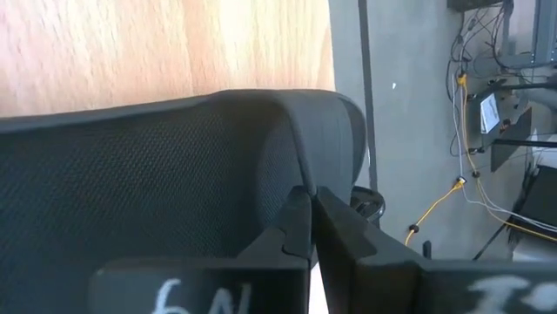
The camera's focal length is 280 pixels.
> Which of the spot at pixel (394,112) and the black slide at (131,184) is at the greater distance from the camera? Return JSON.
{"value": "spot at pixel (394,112)"}
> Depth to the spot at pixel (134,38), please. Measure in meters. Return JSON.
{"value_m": 0.128}
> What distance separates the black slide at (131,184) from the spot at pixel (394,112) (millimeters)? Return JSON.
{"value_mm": 1996}
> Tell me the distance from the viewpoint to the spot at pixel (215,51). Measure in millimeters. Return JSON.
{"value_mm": 151}
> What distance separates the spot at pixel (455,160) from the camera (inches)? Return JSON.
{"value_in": 101.8}
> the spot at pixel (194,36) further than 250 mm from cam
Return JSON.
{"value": false}
